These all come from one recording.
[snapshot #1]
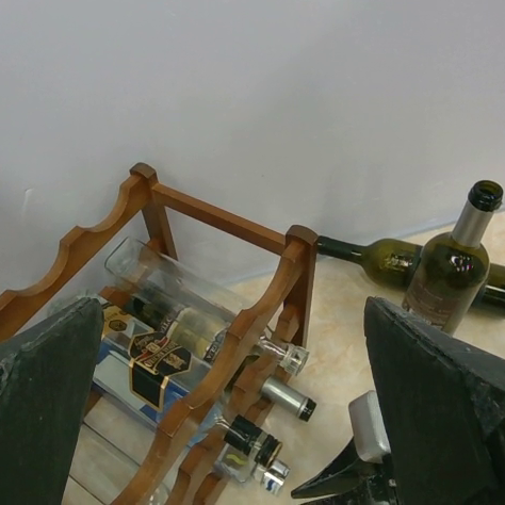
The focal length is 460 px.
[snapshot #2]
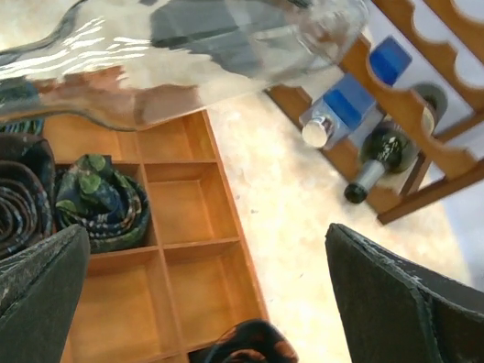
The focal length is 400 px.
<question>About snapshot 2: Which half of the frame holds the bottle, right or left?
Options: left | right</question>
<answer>left</answer>
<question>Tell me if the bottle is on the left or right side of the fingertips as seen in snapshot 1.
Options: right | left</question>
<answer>right</answer>
